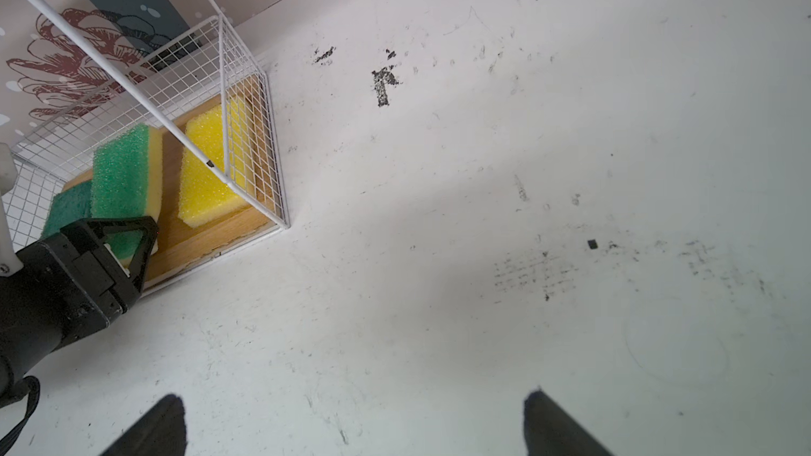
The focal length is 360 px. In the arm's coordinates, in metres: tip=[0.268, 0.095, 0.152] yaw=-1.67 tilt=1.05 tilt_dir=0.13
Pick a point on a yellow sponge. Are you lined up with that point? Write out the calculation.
Yellow sponge: pixel (210, 201)
Going straight down, the gripper lands at: (440, 422)
Error right in the picture ≈ -0.175 m
Error up in the picture ≈ 0.158 m
Picture right, in the arm's axes = (cos(yaw), sin(yaw)) = (cos(-1.67), sin(-1.67)) = (-0.099, -0.995)
Picture up, in the arm's axes = (-sin(yaw), cos(yaw)) = (0.995, -0.099)
Move = error right * picture right + error up * picture up = -0.175 * (-0.099, -0.995) + 0.158 * (0.995, -0.099) = (0.175, 0.158) m
New position = tip + move = (0.268, 0.095) + (0.175, 0.158) = (0.443, 0.253) m
Length of the move = sqrt(0.175^2 + 0.158^2) = 0.236 m
Lined up (within 0.02 m)? 0.236 >= 0.02, so no
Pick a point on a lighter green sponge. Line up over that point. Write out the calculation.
Lighter green sponge: pixel (127, 160)
Going straight down, the gripper lands at: (440, 422)
Error right in the picture ≈ -0.252 m
Error up in the picture ≈ 0.199 m
Picture right, in the arm's axes = (cos(yaw), sin(yaw)) = (cos(-1.67), sin(-1.67)) = (-0.099, -0.995)
Picture up, in the arm's axes = (-sin(yaw), cos(yaw)) = (0.995, -0.099)
Move = error right * picture right + error up * picture up = -0.252 * (-0.099, -0.995) + 0.199 * (0.995, -0.099) = (0.223, 0.231) m
New position = tip + move = (0.268, 0.095) + (0.223, 0.231) = (0.491, 0.326) m
Length of the move = sqrt(0.223^2 + 0.231^2) = 0.321 m
Lined up before the move (within 0.02 m)? 0.321 >= 0.02, so no
